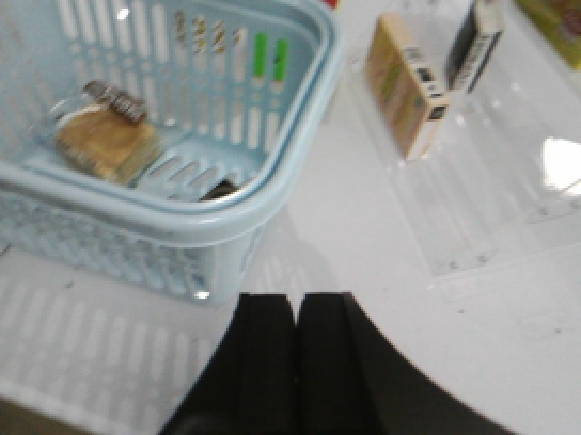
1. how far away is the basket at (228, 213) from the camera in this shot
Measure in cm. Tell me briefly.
23.4 cm.
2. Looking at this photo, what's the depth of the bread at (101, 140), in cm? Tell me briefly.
About 43.0 cm from the camera.
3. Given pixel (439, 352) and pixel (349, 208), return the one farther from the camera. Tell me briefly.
I'd go with pixel (349, 208).
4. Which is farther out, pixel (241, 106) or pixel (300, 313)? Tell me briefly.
Pixel (241, 106), by depth.
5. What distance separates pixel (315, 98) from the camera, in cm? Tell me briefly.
Looks like 29.0 cm.
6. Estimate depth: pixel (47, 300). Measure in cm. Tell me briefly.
I'd say 39.4 cm.
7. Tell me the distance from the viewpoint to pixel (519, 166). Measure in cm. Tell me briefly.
It's roughly 52.4 cm from the lens.
